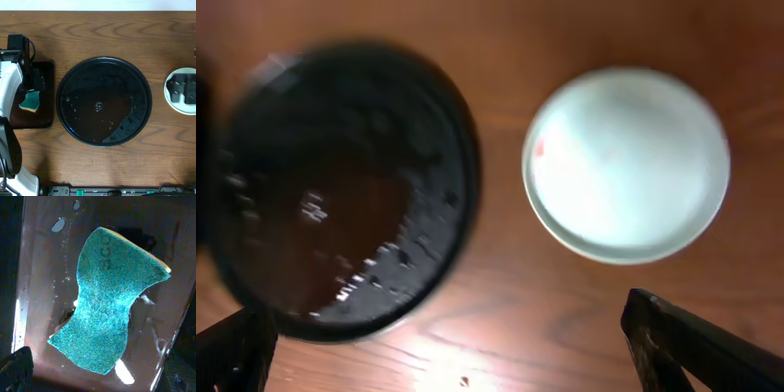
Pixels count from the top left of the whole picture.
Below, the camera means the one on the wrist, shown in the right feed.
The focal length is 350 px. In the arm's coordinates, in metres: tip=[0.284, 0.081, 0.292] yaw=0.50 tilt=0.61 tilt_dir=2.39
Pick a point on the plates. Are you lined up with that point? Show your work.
Plates: at (626, 163)
Where the gripper would land if lowered straight down: (500, 264)
Offset right in the image ≈ 0.131 m
Offset up in the image ≈ 0.105 m
Image right, in the arm's axes = (cos(yaw), sin(yaw)) = (cos(0.50), sin(0.50)) = (0.878, 0.479)
Image up, in the arm's axes = (-sin(yaw), cos(yaw)) = (-0.479, 0.878)
Move = offset right × image right + offset up × image up = 0.131 × (0.878, 0.479) + 0.105 × (-0.479, 0.878) = (0.065, 0.155) m
Target = tip + move = (0.284, 0.081) + (0.065, 0.155) = (0.349, 0.236) m
Distance to move = √(0.065² + 0.155²) = 0.168 m
Lined up (within 0.02 m)? 0.168 ≥ 0.02, so no
